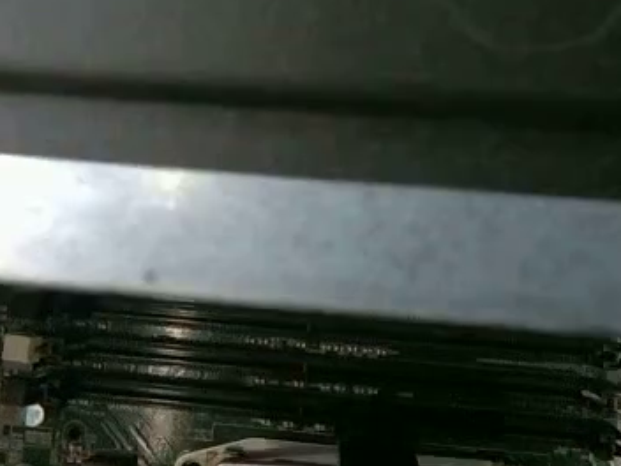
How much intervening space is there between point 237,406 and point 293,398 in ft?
0.049

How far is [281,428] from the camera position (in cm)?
18.6

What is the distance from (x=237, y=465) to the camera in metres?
0.184

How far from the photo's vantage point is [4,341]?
175 mm

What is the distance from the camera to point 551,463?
179 millimetres

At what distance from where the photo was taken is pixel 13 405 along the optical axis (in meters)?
0.181

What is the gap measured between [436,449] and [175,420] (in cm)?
6.8

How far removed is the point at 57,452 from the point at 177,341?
0.143 feet

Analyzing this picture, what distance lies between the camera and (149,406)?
190 millimetres

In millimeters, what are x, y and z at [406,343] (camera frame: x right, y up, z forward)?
(25, -28, 183)

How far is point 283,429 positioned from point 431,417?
38mm

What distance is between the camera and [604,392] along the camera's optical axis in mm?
172

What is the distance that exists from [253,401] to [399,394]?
0.038m

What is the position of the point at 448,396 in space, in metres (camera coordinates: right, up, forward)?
(0.036, -0.042, 0.181)

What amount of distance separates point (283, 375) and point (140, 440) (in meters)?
0.042

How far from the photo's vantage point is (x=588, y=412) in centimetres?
17.6

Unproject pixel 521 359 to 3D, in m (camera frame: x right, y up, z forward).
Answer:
(0.054, -0.032, 0.180)

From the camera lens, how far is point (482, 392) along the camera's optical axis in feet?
0.591
